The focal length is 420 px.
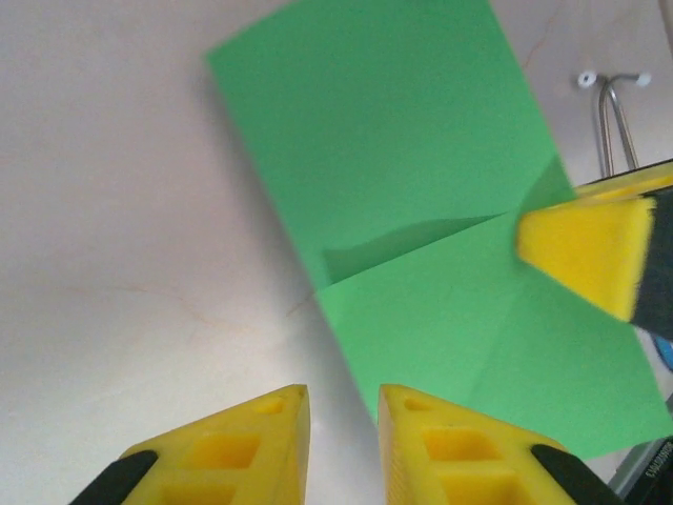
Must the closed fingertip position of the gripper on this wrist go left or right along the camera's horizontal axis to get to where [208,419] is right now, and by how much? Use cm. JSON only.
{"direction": "left", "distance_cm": 2.5}

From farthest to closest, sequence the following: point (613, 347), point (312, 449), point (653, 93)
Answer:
point (653, 93) > point (312, 449) > point (613, 347)

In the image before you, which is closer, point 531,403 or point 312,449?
point 531,403

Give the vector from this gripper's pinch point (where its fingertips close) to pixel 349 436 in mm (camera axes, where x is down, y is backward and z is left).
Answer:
(52, -100, -4)

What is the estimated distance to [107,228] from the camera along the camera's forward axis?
15.0cm

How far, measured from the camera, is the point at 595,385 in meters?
0.141

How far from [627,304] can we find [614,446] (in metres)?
0.064

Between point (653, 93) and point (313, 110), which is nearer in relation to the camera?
point (313, 110)

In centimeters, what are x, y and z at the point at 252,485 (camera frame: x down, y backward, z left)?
(3.2, -5.6, 1.1)

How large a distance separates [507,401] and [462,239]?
61mm

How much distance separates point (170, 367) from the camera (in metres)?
0.157

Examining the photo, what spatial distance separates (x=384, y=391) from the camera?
0.282 ft

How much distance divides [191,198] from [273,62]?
0.201ft

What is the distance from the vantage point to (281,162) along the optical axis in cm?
15.1

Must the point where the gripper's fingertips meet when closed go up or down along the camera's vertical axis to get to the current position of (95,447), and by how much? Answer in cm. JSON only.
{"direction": "down", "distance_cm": 3.3}

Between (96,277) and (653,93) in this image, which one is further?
(653,93)

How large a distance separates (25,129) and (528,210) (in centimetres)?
17.3

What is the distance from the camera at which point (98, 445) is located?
14.3 cm

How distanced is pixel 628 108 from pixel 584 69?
2.54 inches

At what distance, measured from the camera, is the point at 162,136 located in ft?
0.532

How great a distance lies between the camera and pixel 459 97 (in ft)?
0.452

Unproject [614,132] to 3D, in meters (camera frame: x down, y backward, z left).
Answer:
(-0.099, -0.339, -0.230)

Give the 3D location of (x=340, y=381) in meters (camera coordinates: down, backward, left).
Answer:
(0.060, -0.193, -0.001)

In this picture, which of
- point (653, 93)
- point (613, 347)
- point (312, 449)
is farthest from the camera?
point (653, 93)

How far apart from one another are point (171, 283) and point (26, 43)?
0.097 meters

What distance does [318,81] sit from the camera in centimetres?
14.6

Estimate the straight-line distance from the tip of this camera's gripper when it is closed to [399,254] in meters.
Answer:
0.066
